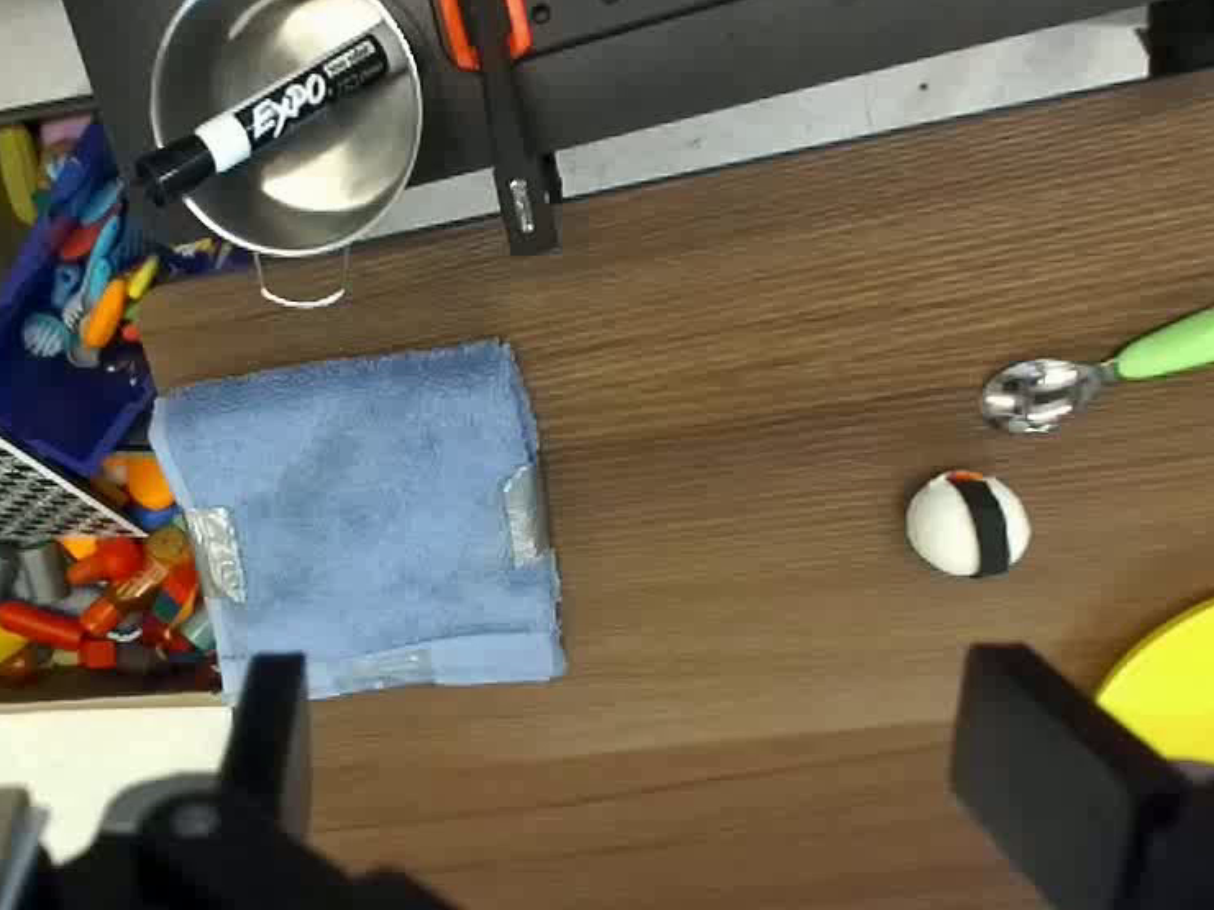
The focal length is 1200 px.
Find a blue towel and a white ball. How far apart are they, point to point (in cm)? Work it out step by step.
Blue towel: pixel (366, 523), depth ≈ 57.1 cm
White ball: pixel (958, 527), depth ≈ 52.3 cm
Difference in the image plane ≈ 26.0 cm
Depth difference = 57.1 − 52.3 = 4.8 cm
Total distance = √(difference in the image plane² + depth difference²) = √(26.0² + 4.8²) = 26.4 cm
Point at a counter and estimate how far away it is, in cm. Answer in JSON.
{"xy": [742, 345], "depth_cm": 52.6}
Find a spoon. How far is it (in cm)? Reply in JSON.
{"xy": [1188, 341], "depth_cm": 48.9}
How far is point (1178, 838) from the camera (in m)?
0.110
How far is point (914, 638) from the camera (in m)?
0.570
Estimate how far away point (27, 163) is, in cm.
111.0
